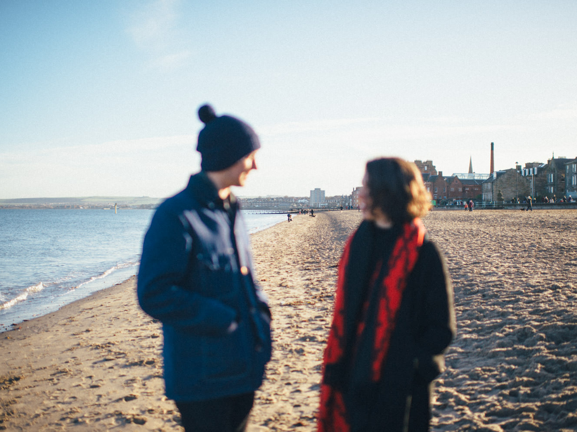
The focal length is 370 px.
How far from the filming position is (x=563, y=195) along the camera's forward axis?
55915 mm

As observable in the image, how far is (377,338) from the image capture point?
1.70m

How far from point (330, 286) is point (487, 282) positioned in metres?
3.50

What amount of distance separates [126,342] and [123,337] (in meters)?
0.35

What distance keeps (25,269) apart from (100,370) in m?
16.2

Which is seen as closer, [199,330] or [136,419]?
[199,330]

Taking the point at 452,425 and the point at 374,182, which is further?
the point at 452,425

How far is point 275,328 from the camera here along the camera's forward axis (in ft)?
20.5

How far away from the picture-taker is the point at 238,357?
1655 mm

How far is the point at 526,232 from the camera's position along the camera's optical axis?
16.5m

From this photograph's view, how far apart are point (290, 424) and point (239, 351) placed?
230 centimetres

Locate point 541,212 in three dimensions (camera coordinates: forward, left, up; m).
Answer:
(31.45, -21.73, 0.31)

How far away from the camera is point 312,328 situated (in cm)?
622

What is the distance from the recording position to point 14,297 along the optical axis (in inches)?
471

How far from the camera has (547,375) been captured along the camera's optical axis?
3.89 metres

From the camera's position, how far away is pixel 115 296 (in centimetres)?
1115

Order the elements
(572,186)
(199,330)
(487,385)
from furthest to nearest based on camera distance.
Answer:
(572,186)
(487,385)
(199,330)

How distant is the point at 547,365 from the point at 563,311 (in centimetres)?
190

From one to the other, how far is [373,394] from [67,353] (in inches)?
244

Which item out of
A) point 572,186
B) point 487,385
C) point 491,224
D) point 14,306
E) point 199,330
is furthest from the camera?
point 572,186

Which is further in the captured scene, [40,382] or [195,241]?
[40,382]

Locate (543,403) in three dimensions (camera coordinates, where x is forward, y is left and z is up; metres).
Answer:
(3.42, -2.39, -1.76)

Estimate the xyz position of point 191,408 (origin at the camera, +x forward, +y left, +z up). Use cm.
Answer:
(162, 41, -82)
